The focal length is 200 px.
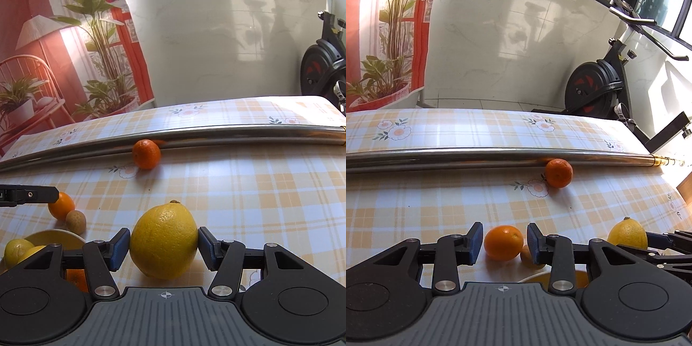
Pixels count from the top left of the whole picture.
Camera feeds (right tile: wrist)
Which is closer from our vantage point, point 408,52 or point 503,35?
point 408,52

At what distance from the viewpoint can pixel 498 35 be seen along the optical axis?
1.03 metres

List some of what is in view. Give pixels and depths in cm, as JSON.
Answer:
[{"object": "orange", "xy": [504, 242], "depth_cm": 17.0}, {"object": "exercise bike", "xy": [595, 88], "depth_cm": 108.6}, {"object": "steel tube", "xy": [428, 157], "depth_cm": 22.3}]

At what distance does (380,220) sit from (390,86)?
33.46 inches

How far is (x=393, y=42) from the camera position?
59.8cm

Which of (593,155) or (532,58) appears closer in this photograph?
(593,155)

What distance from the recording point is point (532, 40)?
1119mm

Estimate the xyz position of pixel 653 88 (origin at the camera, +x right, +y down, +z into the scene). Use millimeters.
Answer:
(867, -539, 970)

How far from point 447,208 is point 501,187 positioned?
0.245 feet

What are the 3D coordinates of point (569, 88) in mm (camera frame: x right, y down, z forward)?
(365, -594, 1290)

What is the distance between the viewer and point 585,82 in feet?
3.82

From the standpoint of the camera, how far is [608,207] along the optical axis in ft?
0.94

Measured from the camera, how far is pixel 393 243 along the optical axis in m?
0.16

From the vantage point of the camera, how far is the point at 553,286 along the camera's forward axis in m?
0.06

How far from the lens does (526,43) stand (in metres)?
1.13

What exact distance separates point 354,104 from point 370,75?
14.4cm

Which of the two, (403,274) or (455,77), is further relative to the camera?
(455,77)

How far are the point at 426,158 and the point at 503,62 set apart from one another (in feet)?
3.97
